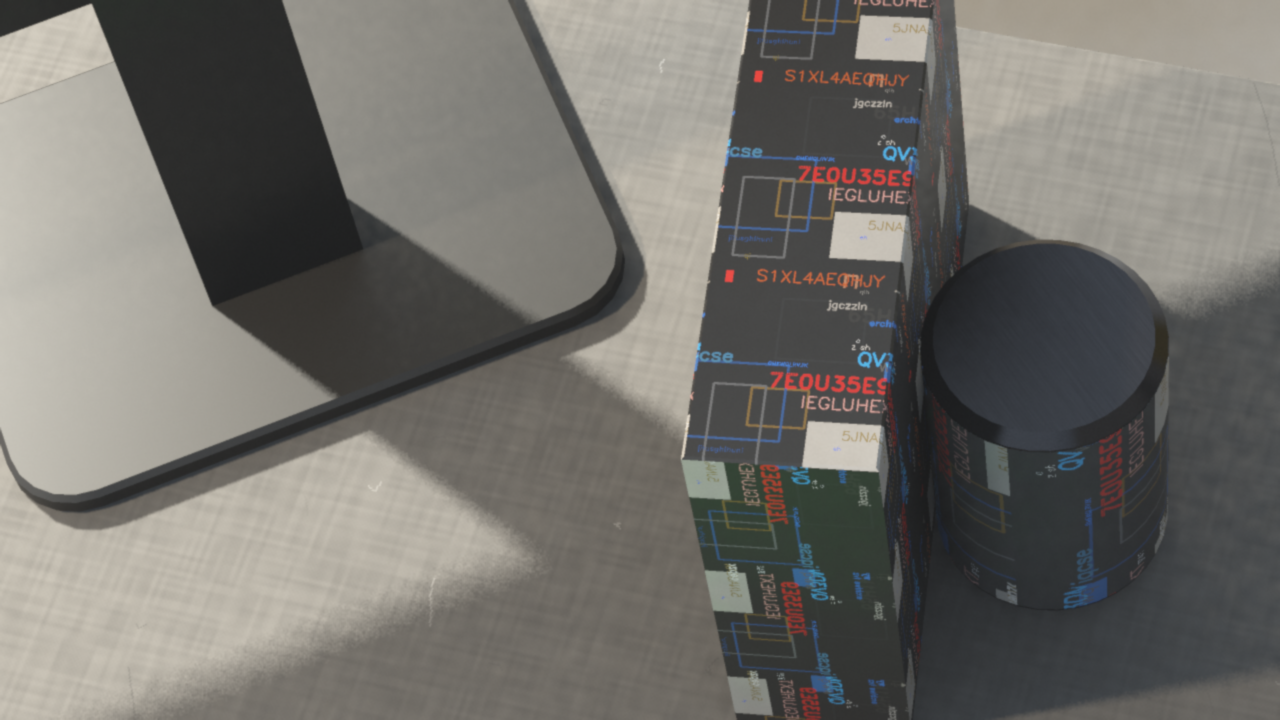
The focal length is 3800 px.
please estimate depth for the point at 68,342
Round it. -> About 1.3 meters
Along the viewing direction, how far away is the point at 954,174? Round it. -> About 1.2 meters
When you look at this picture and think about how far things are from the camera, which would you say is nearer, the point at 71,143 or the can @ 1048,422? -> The can @ 1048,422
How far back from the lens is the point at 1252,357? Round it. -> About 1.2 meters
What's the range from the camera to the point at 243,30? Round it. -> About 1.2 meters
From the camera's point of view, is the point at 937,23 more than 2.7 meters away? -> No
